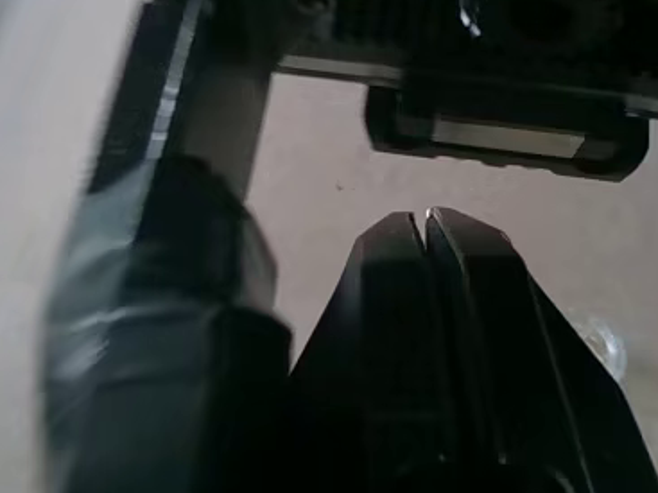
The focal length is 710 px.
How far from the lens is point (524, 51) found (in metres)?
0.089

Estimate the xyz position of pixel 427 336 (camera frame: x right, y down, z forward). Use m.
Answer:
(0.010, 0.009, 0.070)

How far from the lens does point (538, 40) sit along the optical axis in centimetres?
8.7

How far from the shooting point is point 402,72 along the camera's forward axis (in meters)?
0.095

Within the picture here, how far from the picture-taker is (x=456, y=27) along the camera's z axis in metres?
0.087

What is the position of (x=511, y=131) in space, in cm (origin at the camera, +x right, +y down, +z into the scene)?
(2.5, -1.6, 9.6)

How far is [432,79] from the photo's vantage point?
0.095 m

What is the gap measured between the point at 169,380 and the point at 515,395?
30 mm

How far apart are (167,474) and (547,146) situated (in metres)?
0.067

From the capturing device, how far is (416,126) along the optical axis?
0.322 ft

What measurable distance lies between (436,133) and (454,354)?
41mm

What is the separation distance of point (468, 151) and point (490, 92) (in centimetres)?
1.1

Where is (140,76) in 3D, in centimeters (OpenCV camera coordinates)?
(-1.8, -1.7, 6.9)

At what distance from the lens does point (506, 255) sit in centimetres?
8.9

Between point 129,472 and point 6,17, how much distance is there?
0.772 ft

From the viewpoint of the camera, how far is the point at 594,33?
8.4 cm

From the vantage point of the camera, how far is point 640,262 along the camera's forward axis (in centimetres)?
18.1
